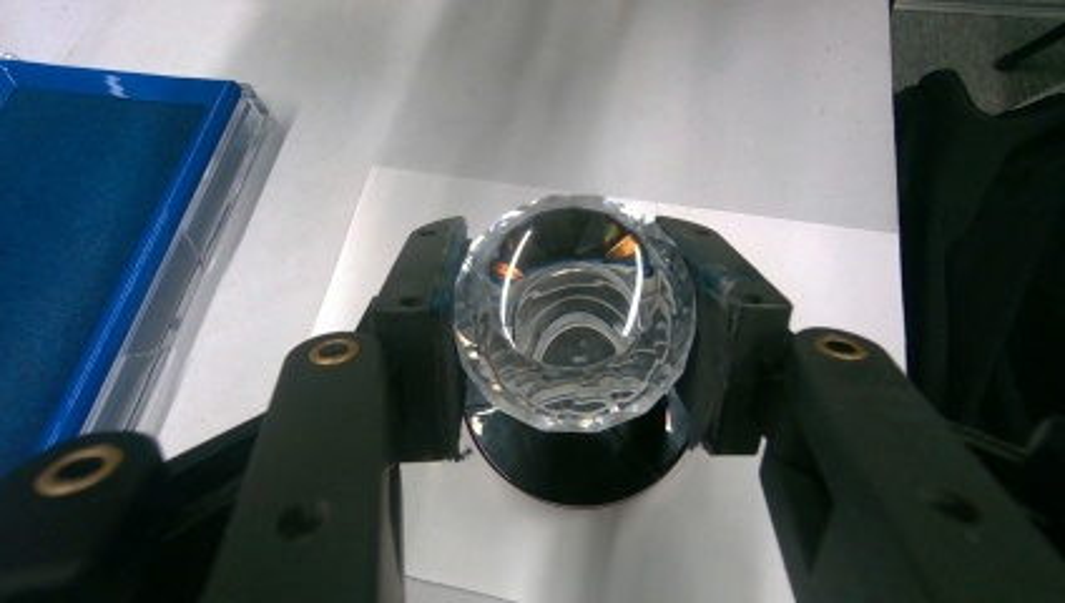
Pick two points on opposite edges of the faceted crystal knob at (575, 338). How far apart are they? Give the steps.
Physical size: about 4.1 cm
Endpoints: (575, 197), (575, 430)
Apparent size = 430 - 197 = 233 px
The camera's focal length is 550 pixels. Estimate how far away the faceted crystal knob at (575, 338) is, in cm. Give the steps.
Depth = focal length * physical size / apparent size = 550 * 4.1 / 233 = 9.7 cm
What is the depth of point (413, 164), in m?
0.163
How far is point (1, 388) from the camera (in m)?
0.131
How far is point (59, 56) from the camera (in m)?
0.194
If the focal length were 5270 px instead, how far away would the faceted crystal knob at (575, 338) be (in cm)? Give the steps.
Depth = focal length * physical size / apparent size = 5270 * 4.1 / 233 = 92.7 cm
